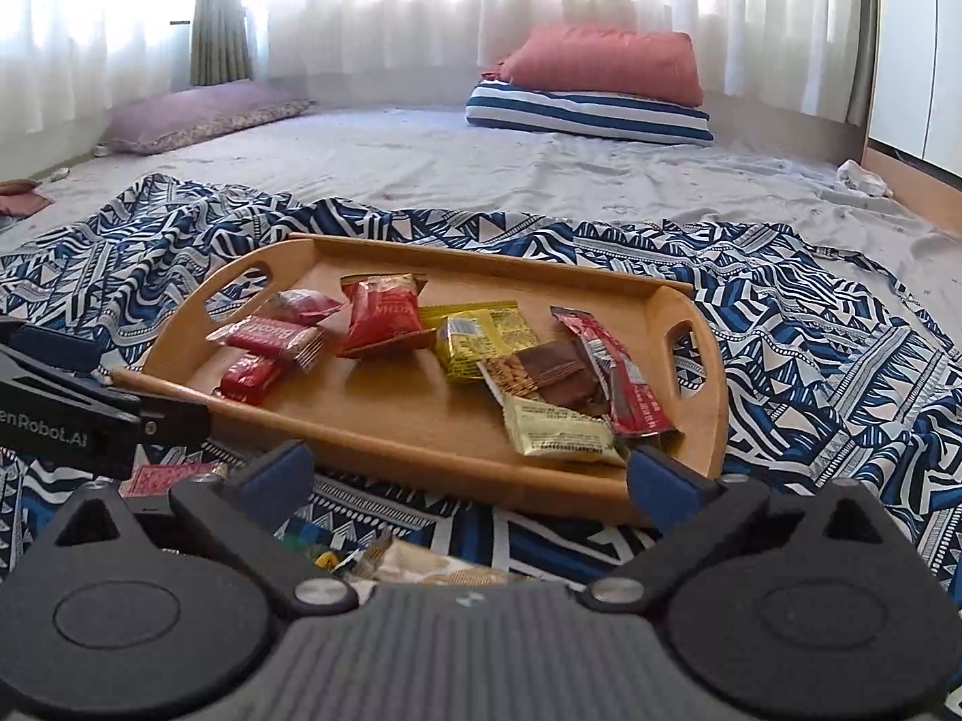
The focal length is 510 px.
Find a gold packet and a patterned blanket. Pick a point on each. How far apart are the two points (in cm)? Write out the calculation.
Gold packet: at (540, 429), depth ≈ 24.7 cm
Patterned blanket: at (835, 385), depth ≈ 31.0 cm
Difference across the image ≈ 24.1 cm
Depth difference = 31.0 − 24.7 = 6.3 cm
Distance = √(difference across the image² + depth difference²) = √(24.1² + 6.3²) = 24.9 cm
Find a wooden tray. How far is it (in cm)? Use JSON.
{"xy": [389, 419], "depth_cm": 28.1}
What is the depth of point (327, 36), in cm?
154.0
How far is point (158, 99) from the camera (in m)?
1.265
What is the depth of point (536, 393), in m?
0.283
